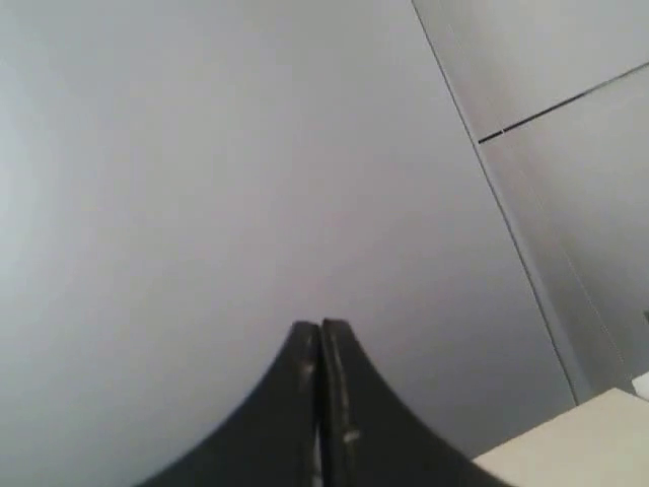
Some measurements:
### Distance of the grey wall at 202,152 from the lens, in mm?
About 772mm

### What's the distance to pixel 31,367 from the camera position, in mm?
About 730mm

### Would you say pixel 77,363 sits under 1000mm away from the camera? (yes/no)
Yes

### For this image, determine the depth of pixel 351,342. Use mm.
About 101mm

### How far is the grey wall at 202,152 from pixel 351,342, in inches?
About 28.0in

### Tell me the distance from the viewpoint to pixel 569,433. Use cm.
About 62.7cm

